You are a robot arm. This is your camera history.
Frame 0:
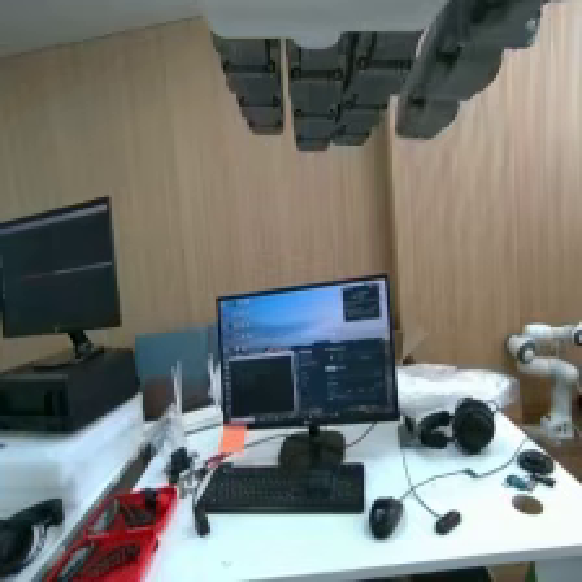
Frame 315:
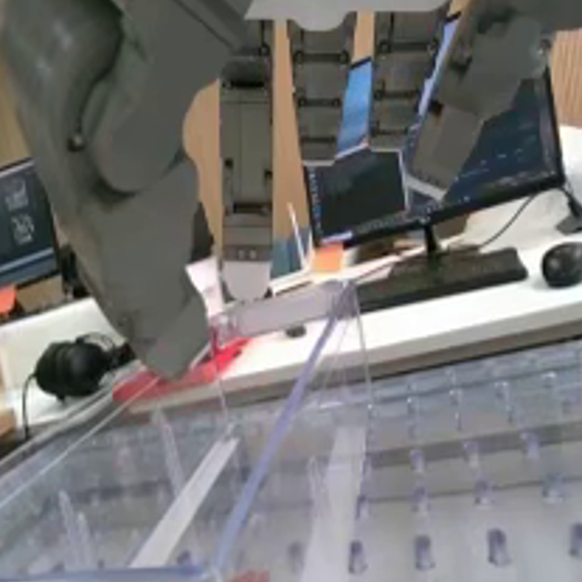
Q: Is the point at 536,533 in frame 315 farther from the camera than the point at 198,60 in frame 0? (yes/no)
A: No.
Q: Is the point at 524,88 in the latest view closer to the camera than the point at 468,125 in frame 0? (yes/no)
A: Yes.
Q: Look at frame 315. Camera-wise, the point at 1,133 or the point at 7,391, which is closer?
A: The point at 7,391.
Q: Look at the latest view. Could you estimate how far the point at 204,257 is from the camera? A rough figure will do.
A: ~49 inches.
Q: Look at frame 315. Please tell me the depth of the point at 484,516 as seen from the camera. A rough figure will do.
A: ~5 inches.
